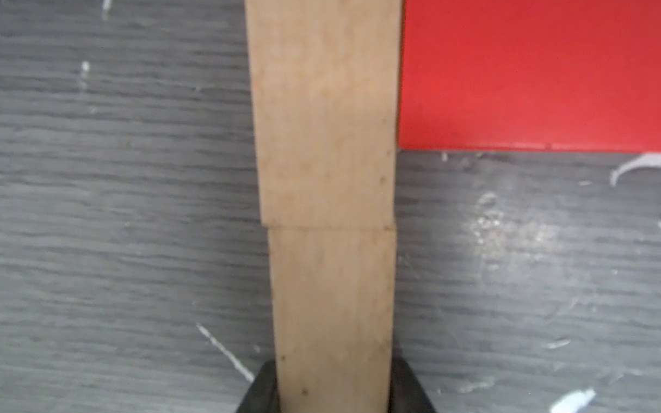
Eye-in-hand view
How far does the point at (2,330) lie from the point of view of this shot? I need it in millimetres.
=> Approximately 99 millimeters
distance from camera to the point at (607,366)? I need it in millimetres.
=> Approximately 90 millimeters
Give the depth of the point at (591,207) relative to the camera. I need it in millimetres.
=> Approximately 76 millimeters
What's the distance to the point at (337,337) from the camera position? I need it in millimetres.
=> Approximately 75 millimeters
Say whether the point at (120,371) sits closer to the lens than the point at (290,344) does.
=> No
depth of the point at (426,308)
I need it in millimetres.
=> Approximately 88 millimeters
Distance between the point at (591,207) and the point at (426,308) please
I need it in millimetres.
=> Approximately 40 millimeters
